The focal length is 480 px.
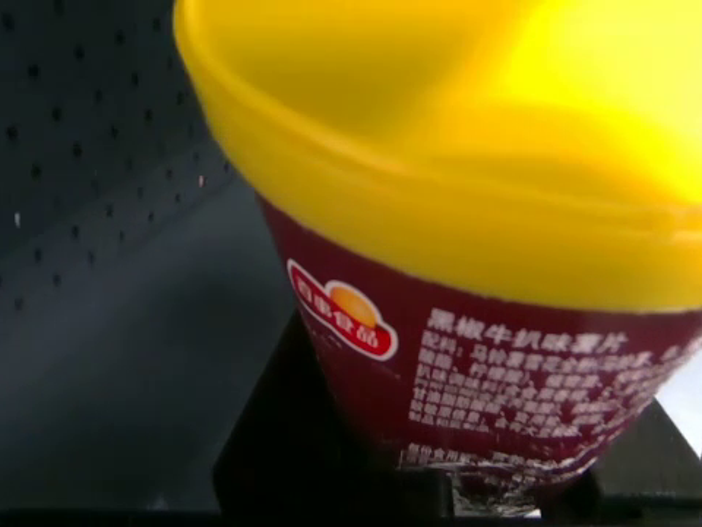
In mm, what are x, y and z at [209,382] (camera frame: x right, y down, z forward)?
(-88, 75, 307)

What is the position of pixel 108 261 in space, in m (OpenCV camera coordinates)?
(-0.167, -0.001, 0.346)

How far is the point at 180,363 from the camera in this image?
12.35 inches

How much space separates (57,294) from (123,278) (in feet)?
0.13

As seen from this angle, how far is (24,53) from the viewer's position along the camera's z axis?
0.25m

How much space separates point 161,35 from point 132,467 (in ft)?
0.83

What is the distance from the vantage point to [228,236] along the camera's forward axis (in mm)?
378

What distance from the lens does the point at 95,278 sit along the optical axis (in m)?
0.34

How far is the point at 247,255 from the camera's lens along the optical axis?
36.9 centimetres

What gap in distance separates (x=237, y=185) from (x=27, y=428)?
22.1cm

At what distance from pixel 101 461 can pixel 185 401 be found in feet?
0.17

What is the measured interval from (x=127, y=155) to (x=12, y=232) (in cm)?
7.9

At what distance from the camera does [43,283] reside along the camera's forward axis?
317 millimetres

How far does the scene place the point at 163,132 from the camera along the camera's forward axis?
0.34m

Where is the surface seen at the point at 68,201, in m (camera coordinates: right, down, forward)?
(-0.172, -0.038, 0.308)

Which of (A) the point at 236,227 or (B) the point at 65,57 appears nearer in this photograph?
(B) the point at 65,57

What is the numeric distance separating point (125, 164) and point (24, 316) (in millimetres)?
114

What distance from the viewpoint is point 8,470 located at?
10.55 inches

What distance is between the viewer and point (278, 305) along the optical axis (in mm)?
345

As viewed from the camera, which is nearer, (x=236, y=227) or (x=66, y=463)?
(x=66, y=463)

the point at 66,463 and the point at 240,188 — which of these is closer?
the point at 66,463
